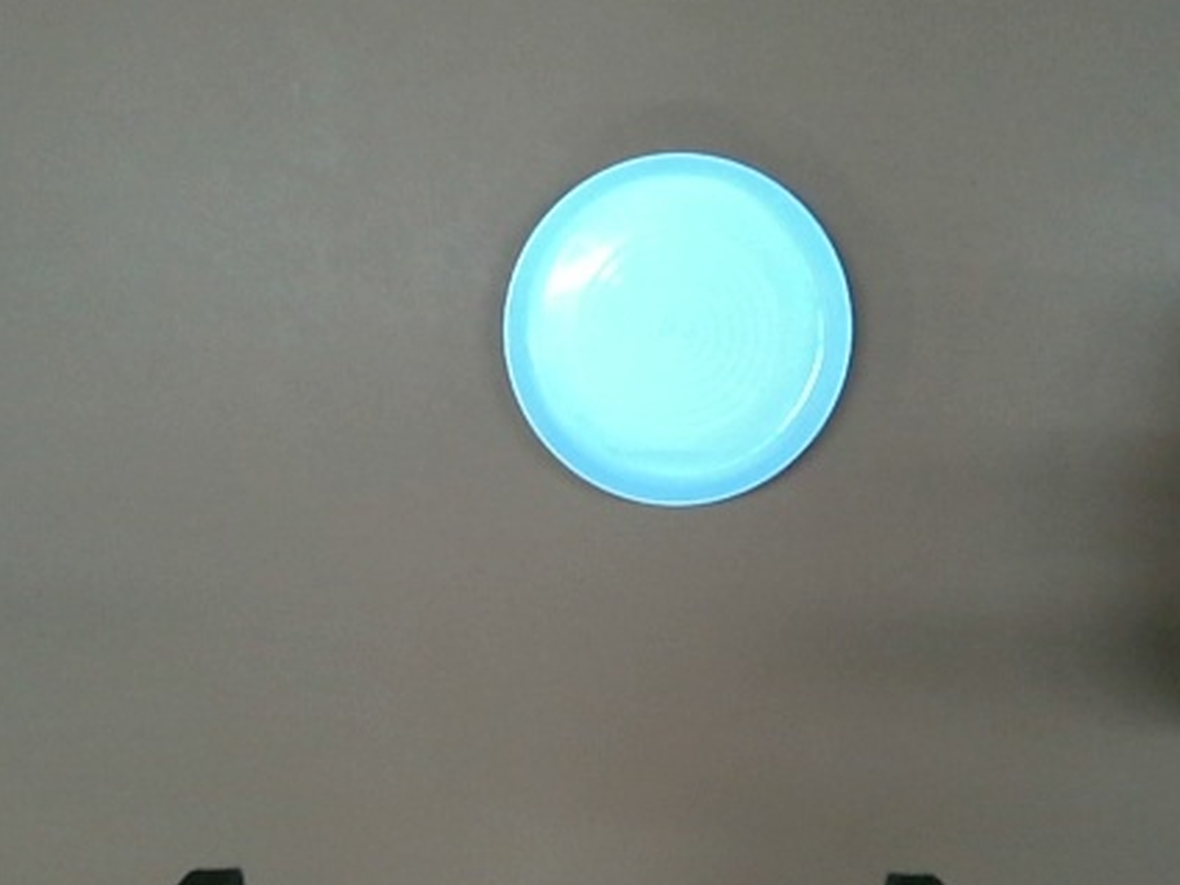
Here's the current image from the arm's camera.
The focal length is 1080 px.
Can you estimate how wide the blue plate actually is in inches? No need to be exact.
7
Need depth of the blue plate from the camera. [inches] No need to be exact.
23
